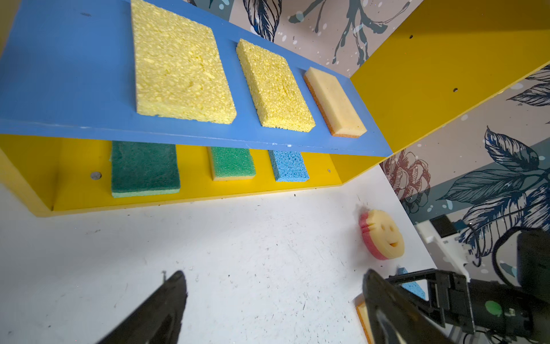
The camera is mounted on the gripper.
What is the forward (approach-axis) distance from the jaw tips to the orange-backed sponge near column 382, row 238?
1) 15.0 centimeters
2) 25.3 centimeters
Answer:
2
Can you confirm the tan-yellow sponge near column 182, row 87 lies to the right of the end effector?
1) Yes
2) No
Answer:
2
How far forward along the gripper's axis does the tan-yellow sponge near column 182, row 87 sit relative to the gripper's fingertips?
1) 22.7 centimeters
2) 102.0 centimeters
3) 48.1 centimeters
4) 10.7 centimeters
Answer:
4
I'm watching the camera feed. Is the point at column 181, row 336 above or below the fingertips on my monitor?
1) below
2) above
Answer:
1
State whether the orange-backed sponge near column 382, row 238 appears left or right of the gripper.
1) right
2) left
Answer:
1
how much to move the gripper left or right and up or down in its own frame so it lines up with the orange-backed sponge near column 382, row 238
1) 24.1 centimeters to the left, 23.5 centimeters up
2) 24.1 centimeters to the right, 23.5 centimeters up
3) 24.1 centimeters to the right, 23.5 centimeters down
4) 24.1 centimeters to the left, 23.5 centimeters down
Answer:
3
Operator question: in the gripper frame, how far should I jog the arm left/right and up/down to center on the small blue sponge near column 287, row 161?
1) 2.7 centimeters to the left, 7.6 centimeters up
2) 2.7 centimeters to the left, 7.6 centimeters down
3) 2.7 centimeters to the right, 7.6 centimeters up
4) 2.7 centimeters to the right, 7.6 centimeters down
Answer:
4
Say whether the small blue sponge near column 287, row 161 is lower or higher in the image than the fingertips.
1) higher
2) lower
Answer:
1
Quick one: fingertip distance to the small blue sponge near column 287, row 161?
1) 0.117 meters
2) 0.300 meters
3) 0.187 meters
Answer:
2
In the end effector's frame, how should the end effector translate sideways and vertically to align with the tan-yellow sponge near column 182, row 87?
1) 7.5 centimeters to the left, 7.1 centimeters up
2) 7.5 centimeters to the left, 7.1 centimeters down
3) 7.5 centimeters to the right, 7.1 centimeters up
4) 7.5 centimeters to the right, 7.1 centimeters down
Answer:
1
